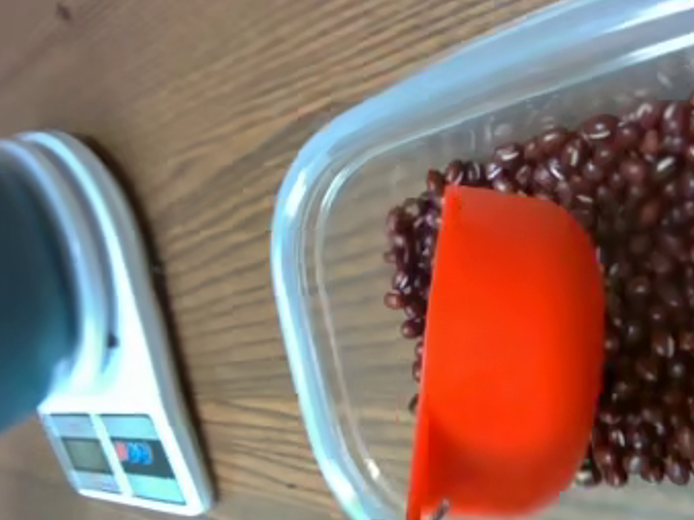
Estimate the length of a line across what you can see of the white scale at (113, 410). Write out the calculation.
Actual size ≈ 21.5 cm
Edge pixels: (36, 134), (142, 506)
Size in the image = √((142 - 36)² + (506 - 134)²) = 387 px
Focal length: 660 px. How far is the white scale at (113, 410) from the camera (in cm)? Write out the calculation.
Depth = focal length × actual size / size in the image = 660 × 21.5 / 387 = 36.7 cm
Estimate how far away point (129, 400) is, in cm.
35.5
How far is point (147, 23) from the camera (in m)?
0.31
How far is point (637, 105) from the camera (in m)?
0.15
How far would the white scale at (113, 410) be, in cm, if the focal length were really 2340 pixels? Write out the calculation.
Depth = focal length × actual size / size in the image = 2340 × 21.5 / 387 = 130.0 cm
